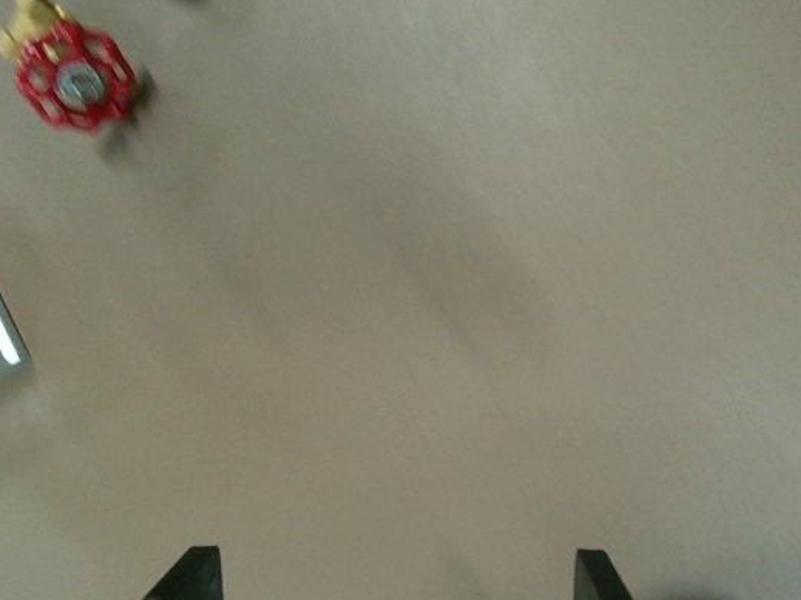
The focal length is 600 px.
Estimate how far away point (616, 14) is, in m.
0.249
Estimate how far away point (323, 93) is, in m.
0.285
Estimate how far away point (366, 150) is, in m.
0.283
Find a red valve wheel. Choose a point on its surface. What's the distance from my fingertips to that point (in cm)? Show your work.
Where the fingertips would meet: at (398, 581), depth ≈ 16.4 cm
Red valve wheel: at (76, 77), depth ≈ 27.8 cm
Ahead = object depth − fingertip depth = 27.8 − 16.4 = 11.4 cm
Right of the fingertips ≈ -15.8 cm
Down from the fingertips ≈ -19.2 cm
Total distance = √(ahead² + right² + down²) = √(11.4² + (-15.8)² + (-19.2)²) = 27.4 cm
